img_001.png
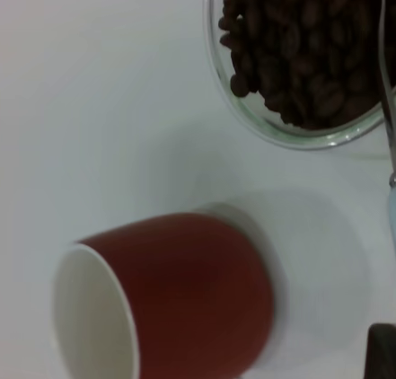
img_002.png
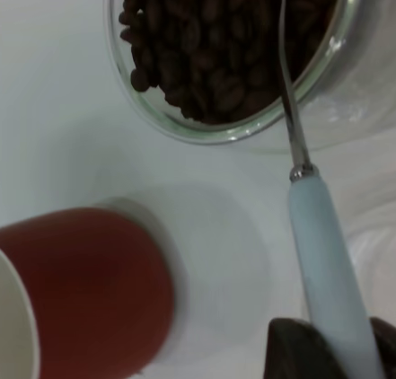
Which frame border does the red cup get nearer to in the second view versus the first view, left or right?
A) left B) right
A) left
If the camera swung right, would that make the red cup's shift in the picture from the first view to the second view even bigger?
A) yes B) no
A) yes
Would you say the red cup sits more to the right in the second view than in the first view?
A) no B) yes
A) no
